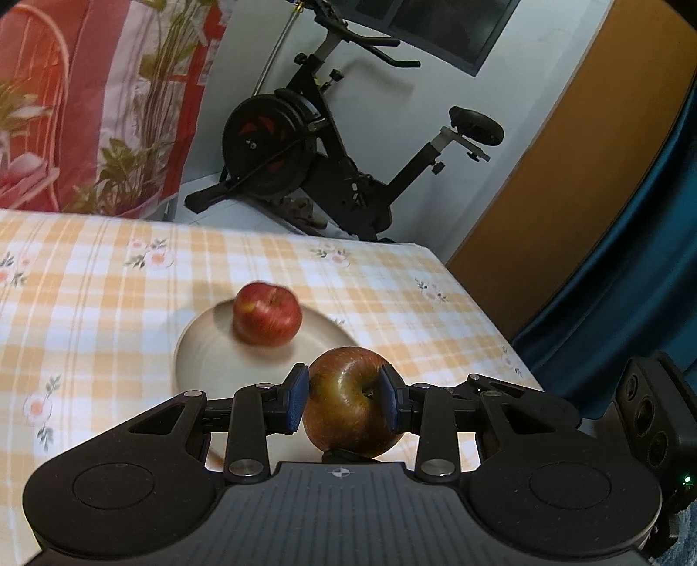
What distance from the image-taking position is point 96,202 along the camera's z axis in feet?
1.966

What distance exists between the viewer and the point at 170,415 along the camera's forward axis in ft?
0.271

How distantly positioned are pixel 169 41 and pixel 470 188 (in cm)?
125.9

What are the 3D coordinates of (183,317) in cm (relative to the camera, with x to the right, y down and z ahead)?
(-16.4, 2.3, 31.2)

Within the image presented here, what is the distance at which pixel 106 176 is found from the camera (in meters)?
0.592

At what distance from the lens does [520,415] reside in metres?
0.079

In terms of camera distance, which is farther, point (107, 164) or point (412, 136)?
point (412, 136)

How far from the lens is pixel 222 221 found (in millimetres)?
1314

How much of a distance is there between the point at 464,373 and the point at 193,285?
0.376 metres

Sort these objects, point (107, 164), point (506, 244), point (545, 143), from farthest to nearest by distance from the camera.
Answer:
point (506, 244), point (545, 143), point (107, 164)

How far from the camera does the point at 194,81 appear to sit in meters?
0.691

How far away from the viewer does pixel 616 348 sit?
50.8 cm

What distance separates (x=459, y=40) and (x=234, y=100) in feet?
3.585

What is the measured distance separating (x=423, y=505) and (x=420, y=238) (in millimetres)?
1526

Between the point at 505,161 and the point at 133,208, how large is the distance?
1392mm

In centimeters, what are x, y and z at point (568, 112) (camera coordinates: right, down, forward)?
(58.0, -46.8, 57.8)

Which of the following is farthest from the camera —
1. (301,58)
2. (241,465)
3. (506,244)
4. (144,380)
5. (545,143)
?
(301,58)

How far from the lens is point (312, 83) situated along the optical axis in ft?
3.505

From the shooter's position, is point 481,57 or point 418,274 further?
point 481,57

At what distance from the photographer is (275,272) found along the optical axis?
1.405 ft

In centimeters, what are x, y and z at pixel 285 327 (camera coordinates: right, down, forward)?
(-5.1, 3.0, 30.1)

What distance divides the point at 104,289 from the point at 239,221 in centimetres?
114.2

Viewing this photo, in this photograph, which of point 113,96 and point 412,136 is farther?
point 412,136
